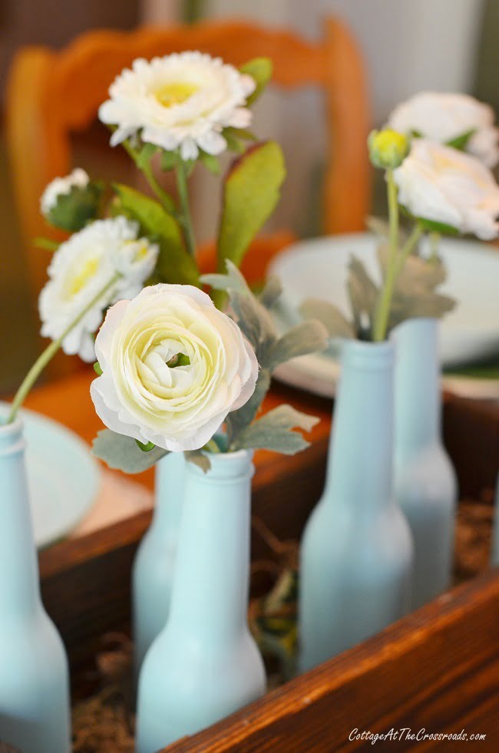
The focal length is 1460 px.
Guess the length of the bottle neck seen at [214, 550].
Roughly 9.3 cm
i wonder if the light blue glass bottle seen at [356, 518] is wider than 7 cm
True or false?
False
how wide the flower stem seen at [391, 264] is?
Roughly 0.4 cm
Do you know how wide the white ranunculus flower seen at [164, 385] is?
Roughly 6.9 cm
Next, the distance between the flower stem seen at [391, 264] and the white ranunculus flower seen at [164, 385].
Roughly 21.2 cm
